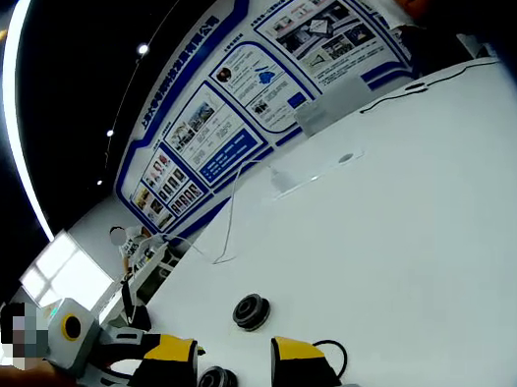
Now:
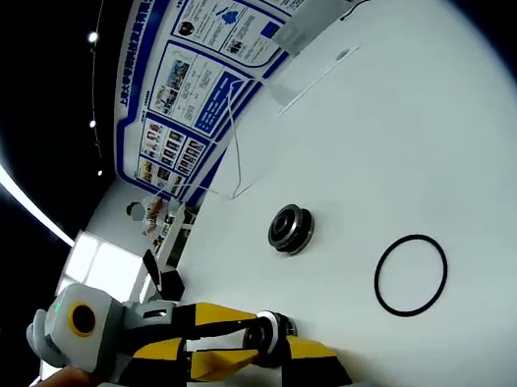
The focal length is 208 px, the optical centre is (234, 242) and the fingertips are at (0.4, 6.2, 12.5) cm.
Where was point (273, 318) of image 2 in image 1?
[222, 373]
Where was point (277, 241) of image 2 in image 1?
[239, 319]
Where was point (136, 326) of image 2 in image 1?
[109, 343]
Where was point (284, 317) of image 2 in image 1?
[231, 374]
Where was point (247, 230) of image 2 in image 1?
[217, 299]
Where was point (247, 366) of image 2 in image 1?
out of view
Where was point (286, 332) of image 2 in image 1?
[230, 385]
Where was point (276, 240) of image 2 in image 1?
[238, 318]
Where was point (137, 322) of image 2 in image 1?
[110, 340]
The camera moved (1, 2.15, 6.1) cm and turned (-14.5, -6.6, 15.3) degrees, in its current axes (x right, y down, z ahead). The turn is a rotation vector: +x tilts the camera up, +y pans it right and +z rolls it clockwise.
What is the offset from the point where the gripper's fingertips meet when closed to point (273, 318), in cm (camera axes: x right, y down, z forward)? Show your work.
Match in image 1: (222, 373)
Lens distortion: too large to triangulate
Estimated depth ≈ 13.1 cm
Right of the camera ≈ 2.7 cm
Down from the camera ≈ 5.1 cm
From the fingertips = (right, down, depth) - fingertips = (2.7, 5.1, 13.1) - (0.4, 6.2, 12.5) = (2.3, -1.1, 0.6) cm
Between the fingers? maybe
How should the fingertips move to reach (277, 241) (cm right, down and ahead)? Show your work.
Match in image 1: (239, 319)
Lens distortion: too large to triangulate
Estimated depth ≈ 17.3 cm
Right of the camera ≈ 3.7 cm
Down from the camera ≈ -0.2 cm
From the fingertips = (right, down, depth) - fingertips = (3.7, -0.2, 17.3) - (0.4, 6.2, 12.5) = (3.3, -6.4, 4.8) cm
Between the fingers? no
